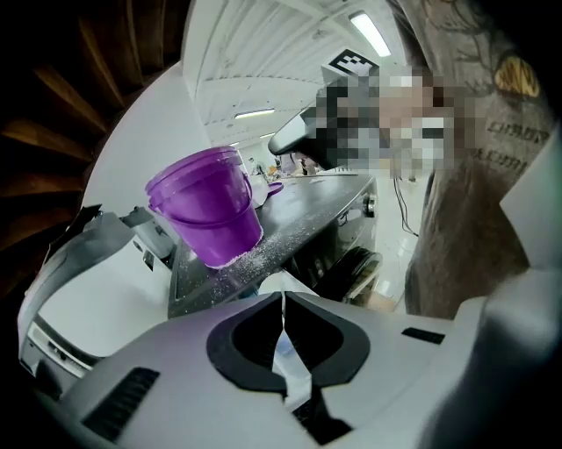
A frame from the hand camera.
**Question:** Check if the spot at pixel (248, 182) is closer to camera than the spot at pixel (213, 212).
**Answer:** No

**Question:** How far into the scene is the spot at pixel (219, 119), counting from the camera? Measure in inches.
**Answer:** 109.3 inches

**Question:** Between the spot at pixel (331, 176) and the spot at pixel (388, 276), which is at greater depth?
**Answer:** The spot at pixel (388, 276)

